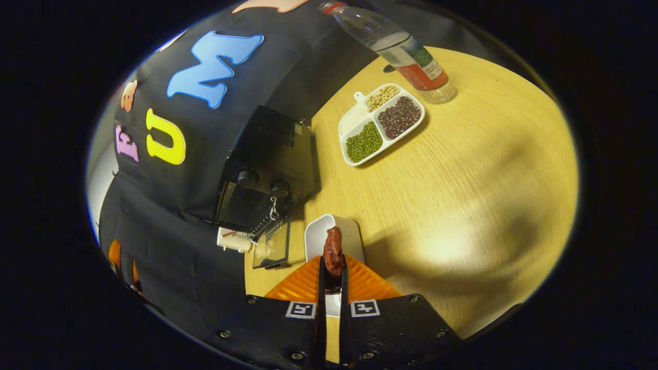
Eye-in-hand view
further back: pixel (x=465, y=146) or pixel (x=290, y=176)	pixel (x=290, y=176)
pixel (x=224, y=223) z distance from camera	39.3 centimetres
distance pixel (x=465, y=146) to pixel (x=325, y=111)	40.8 centimetres
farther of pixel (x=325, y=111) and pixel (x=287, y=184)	pixel (x=325, y=111)
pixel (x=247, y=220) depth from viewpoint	40.0 centimetres
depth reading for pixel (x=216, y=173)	63.9 centimetres
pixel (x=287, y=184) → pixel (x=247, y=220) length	21.2 centimetres
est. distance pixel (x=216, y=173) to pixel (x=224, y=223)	38.7 centimetres
